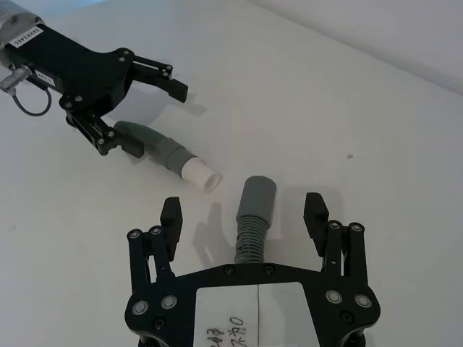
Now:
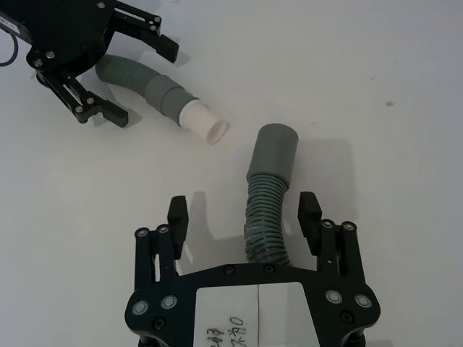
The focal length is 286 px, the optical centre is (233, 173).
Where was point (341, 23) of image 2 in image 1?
[311, 96]
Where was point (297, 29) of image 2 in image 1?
[276, 100]
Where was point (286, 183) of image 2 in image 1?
[267, 223]
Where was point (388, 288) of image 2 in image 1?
hidden
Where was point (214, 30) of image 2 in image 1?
[210, 99]
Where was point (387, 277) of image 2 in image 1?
hidden
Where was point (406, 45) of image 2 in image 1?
[360, 114]
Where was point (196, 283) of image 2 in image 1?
on the gripper
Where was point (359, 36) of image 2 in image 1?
[324, 107]
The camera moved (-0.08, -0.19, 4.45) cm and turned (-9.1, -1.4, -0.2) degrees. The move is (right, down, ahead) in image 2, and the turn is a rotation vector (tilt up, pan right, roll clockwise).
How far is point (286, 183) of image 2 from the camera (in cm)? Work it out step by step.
Match in image 1: (267, 223)
Lens distortion: small
Without the rotation = (267, 223) rotated by (9.1, 1.4, 0.2) degrees = (273, 177)
Shift in x = 273 - 286 = -13 px
Pixels from centre = 273 - 233 = 40 px
Depth = (focal length * move right - pixels from centre * move ahead) / shift = (286 * (-0.08) - 40 * 4.45) / (-13) = (-22.88 - 178) / (-13) = -200.88 / (-13) = 15.5 cm
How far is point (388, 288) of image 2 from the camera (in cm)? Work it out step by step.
Match in image 1: hidden, so can't triangulate
Depth ≈ 13.9 cm
